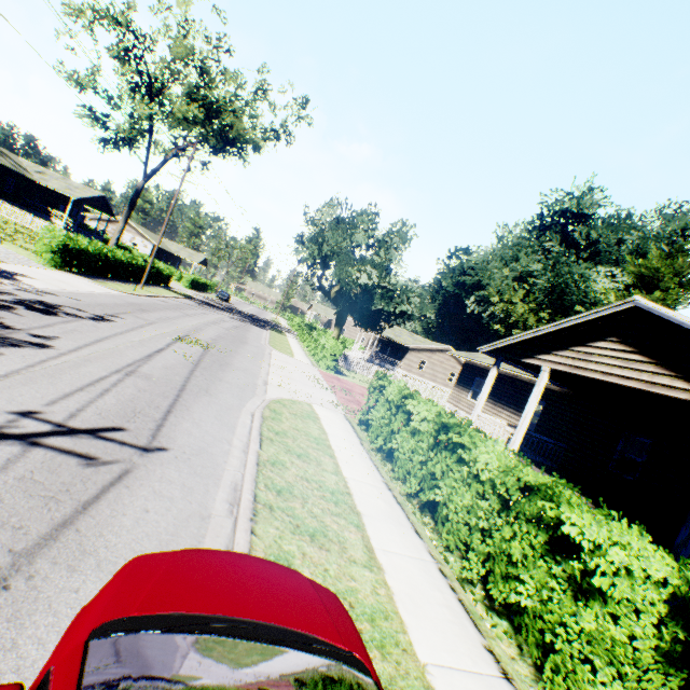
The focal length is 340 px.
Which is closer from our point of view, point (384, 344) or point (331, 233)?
point (331, 233)

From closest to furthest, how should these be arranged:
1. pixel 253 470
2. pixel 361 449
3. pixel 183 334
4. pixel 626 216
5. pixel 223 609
pixel 223 609
pixel 253 470
pixel 361 449
pixel 183 334
pixel 626 216

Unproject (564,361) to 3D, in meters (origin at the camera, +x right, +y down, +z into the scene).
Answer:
(6.99, 0.53, 10.98)

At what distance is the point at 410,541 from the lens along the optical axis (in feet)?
19.5

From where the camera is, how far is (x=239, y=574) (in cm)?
261

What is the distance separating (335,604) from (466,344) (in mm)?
69905

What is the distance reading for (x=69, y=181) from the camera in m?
45.8

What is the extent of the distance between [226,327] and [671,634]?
25419mm

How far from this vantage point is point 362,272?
2583 centimetres

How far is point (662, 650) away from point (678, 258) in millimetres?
47542

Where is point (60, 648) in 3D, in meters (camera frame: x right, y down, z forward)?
(-1.42, 1.52, 1.73)

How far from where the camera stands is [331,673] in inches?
75.6

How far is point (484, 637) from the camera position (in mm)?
4371

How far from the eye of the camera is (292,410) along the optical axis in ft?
35.6

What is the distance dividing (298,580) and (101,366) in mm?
7920

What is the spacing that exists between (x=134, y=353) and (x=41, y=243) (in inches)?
580

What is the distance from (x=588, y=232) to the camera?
50594 millimetres

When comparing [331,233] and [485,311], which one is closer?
[331,233]

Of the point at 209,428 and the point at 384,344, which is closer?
the point at 209,428

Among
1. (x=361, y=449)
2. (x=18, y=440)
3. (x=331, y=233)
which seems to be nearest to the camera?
(x=18, y=440)

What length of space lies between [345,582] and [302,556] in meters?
0.62

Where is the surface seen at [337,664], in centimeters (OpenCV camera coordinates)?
(-4, 190, 205)

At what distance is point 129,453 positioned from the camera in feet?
17.6
